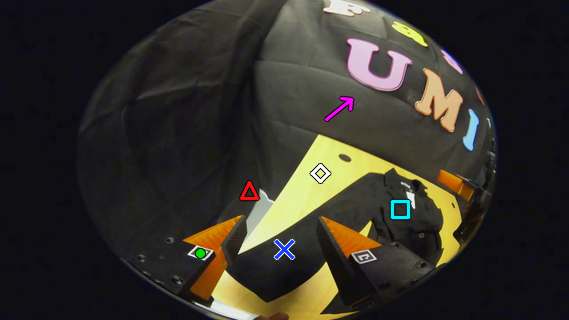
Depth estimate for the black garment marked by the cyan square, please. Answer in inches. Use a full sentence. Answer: The camera sees the black garment marked by the cyan square at a depth of 9.2 inches.
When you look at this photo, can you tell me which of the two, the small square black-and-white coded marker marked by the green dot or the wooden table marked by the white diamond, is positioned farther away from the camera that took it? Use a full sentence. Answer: Out of the small square black-and-white coded marker marked by the green dot and the wooden table marked by the white diamond, the one further from the camera is the wooden table.
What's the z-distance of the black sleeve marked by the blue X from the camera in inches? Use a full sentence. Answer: The camera is separated from the black sleeve marked by the blue X by 7.4 inches.
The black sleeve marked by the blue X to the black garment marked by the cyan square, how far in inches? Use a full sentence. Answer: Measured in 3D, the distance from the black sleeve marked by the blue X to the black garment marked by the cyan square is 11.2 inches.
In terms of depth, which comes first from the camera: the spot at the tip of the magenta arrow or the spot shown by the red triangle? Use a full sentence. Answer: Comparing the spot at the tip of the magenta arrow and the spot shown by the red triangle, the smaller distance from the camera belongs to the spot at the tip of the magenta arrow.
